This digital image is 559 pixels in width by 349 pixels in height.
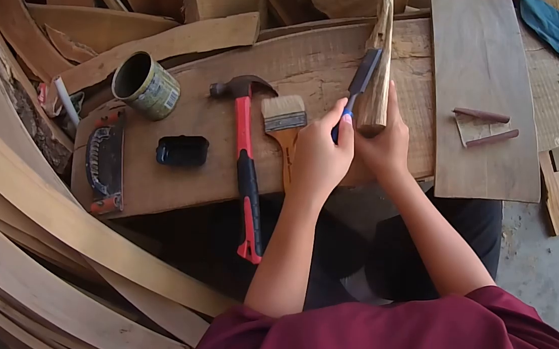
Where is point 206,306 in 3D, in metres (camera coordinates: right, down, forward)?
(-0.190, 0.310, 0.690)

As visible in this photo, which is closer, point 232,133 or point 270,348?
point 270,348

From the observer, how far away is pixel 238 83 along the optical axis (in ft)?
1.827

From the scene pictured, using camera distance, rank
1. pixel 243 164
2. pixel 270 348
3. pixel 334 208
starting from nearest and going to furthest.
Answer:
pixel 270 348
pixel 243 164
pixel 334 208

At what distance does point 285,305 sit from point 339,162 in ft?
0.641

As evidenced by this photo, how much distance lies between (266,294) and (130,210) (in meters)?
0.372

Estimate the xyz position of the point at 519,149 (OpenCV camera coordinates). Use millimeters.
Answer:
(405, -47, 413)

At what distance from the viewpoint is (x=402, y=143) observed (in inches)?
16.88

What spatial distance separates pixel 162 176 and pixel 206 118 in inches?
5.63

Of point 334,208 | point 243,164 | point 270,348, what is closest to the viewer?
point 270,348

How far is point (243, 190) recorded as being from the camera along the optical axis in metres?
0.513

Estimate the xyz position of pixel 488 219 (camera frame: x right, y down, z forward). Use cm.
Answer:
(38.6, 8.5, 48.0)

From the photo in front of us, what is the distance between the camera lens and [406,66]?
50.9 centimetres

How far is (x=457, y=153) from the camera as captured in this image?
1.452ft

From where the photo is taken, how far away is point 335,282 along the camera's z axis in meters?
0.629

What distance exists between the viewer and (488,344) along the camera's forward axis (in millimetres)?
190

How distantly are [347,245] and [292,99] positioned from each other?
13.83 inches

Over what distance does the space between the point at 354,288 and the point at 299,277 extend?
281mm

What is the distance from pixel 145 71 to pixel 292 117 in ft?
0.945

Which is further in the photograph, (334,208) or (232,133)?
(334,208)

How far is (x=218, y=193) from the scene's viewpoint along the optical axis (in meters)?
0.543

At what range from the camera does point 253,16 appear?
60.5cm
